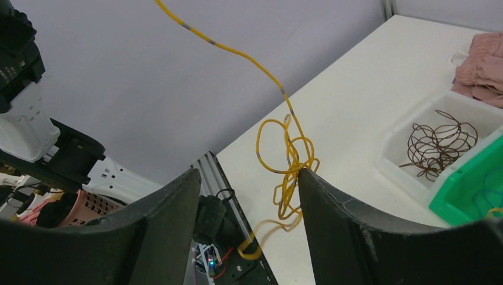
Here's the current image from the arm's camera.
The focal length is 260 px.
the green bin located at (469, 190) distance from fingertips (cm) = 44.8
